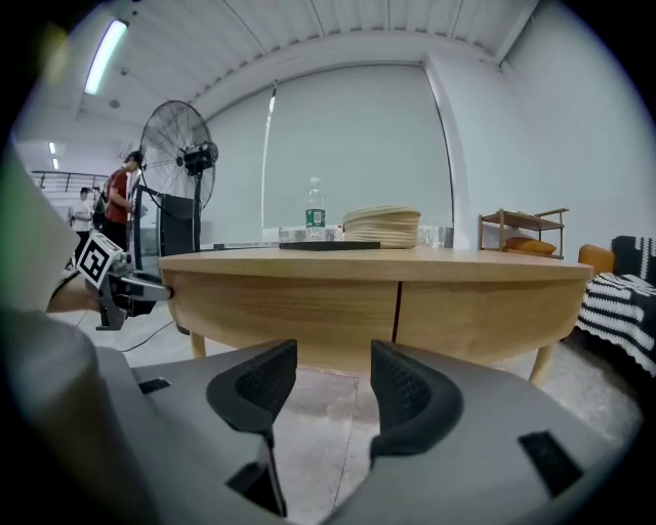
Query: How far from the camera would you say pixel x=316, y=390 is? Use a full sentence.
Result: The camera is separated from pixel x=316, y=390 by 0.440 m.
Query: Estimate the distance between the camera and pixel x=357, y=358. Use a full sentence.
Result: The distance from the camera to pixel x=357, y=358 is 0.155 m.
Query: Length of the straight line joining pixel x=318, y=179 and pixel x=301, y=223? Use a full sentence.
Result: The 3D distance between pixel x=318, y=179 and pixel x=301, y=223 comes to 1.004 m.
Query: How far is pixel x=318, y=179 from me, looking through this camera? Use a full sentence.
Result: Relative to the camera, pixel x=318, y=179 sits at a depth of 0.481 m.
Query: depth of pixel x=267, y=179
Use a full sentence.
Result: Pixel x=267, y=179 has a depth from the camera of 1.481 m.
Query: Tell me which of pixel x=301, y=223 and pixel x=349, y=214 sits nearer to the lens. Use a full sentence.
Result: The nearer to the camera, of pixel x=301, y=223 and pixel x=349, y=214, is pixel x=349, y=214.
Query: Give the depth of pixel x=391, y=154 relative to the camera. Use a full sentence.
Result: The photo places pixel x=391, y=154 at a depth of 1.177 m.
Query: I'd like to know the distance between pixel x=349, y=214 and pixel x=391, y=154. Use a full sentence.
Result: The distance separating pixel x=349, y=214 and pixel x=391, y=154 is roughly 1.248 m.
